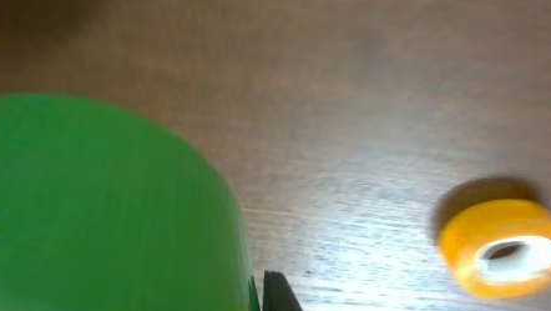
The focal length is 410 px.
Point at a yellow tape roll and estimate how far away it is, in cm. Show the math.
Pixel: (510, 249)
Endpoints: (487, 202), (532, 292)
Size in pixels = sqrt((532 - 487)^2 + (292 - 202)^2) = 101 px
Real size ≈ 5.5 cm
Depth = focal length * real size / size in pixels = 410 * 5.5 / 101 = 22.3 cm
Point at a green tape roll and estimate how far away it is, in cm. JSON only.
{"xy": [46, 225], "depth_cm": 6.1}
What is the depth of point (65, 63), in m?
0.184
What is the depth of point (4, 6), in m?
0.174
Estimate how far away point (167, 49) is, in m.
0.181
